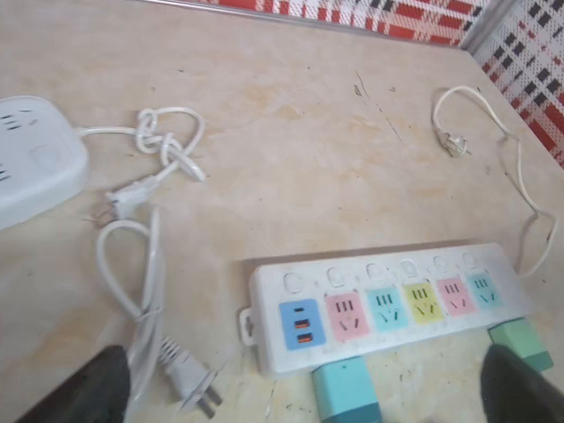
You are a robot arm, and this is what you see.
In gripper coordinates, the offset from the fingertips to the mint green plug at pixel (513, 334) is 21.2 cm right, 22.2 cm down and 18.9 cm forward.
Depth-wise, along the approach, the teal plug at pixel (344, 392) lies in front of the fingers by 10.6 cm.
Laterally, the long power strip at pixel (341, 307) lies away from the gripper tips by 3.3 cm right.
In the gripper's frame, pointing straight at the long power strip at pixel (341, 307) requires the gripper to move down.
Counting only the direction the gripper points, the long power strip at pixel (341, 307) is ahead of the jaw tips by 16.0 cm.
